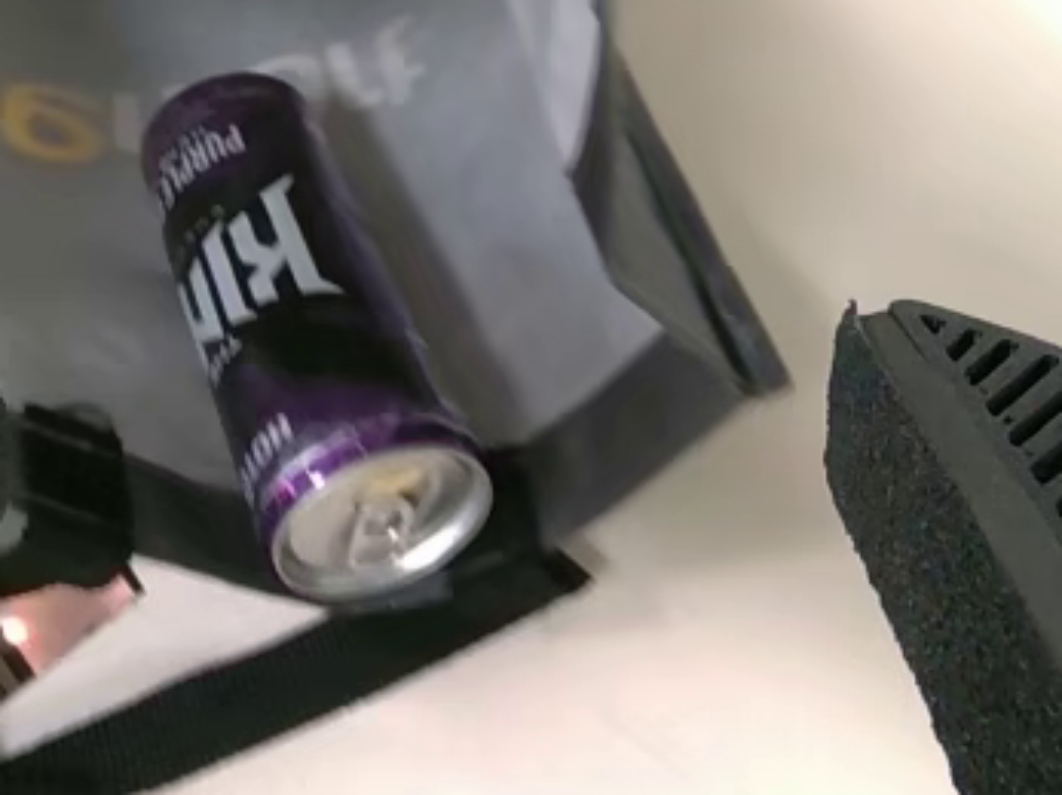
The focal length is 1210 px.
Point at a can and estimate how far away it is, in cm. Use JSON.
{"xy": [362, 478], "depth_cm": 27.3}
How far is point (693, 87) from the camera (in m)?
0.411
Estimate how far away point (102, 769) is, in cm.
30.5
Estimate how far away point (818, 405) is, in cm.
34.4
